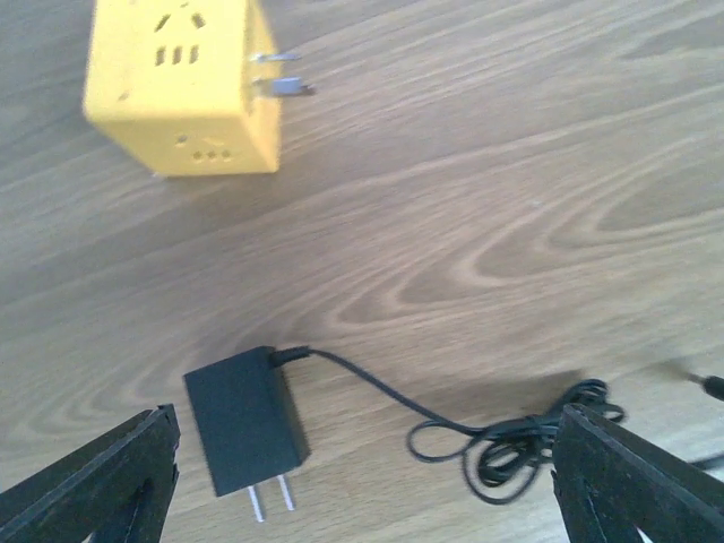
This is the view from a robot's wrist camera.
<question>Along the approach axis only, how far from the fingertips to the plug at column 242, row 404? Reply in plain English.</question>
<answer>6.0 cm more.</answer>
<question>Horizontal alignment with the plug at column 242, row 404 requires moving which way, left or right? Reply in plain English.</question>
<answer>Left, no doubt.</answer>
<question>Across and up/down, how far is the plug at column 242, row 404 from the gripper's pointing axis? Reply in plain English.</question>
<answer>The gripper should go 4.5 cm left and 4.4 cm down.</answer>
